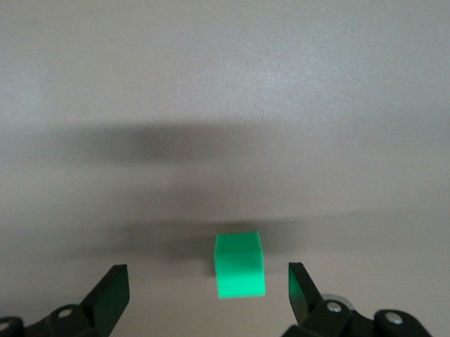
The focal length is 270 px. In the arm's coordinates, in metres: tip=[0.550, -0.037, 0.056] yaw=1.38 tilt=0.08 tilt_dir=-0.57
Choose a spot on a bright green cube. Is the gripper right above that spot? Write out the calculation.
Bright green cube: at (238, 254)
Going straight down, the gripper lands at: (215, 227)
Offset right in the image ≈ 0.018 m
Offset up in the image ≈ -0.010 m
Image right, in the arm's axes = (cos(yaw), sin(yaw)) = (cos(1.38), sin(1.38)) = (0.190, 0.982)
Image up, in the arm's axes = (-sin(yaw), cos(yaw)) = (-0.982, 0.190)
Move = offset right * image right + offset up * image up = 0.018 * (0.190, 0.982) + (-0.010) * (-0.982, 0.190) = (0.013, 0.016) m
Target = tip + move = (0.550, -0.037) + (0.013, 0.016) = (0.563, -0.021) m
Distance to move = sqrt(0.013^2 + 0.016^2) = 0.021 m
Lined up (within 0.02 m)? 0.021 >= 0.02, so no
